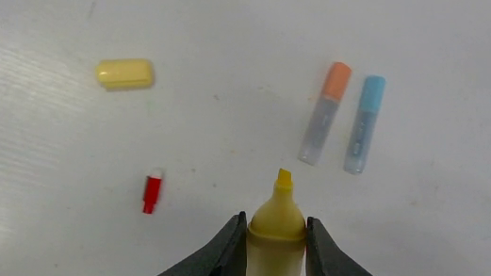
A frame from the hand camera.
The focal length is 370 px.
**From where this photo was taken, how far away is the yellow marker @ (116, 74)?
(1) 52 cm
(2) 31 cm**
2

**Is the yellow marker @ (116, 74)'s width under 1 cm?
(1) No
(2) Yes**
1

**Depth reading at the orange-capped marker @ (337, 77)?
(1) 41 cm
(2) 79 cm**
1

